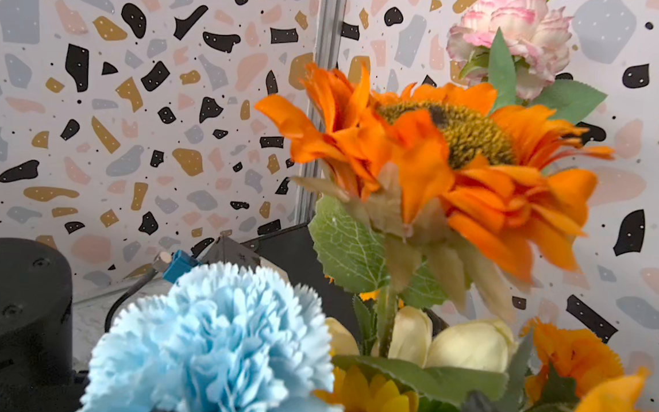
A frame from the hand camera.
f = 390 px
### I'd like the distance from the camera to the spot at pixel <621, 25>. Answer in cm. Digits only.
36.7

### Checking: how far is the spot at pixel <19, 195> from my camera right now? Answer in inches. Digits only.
21.5

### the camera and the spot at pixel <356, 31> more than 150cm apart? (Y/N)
N

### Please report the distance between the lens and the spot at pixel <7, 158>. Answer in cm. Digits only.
51.8

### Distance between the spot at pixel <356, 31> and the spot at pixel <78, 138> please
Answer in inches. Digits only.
18.2

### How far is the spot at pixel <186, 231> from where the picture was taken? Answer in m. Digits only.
0.733

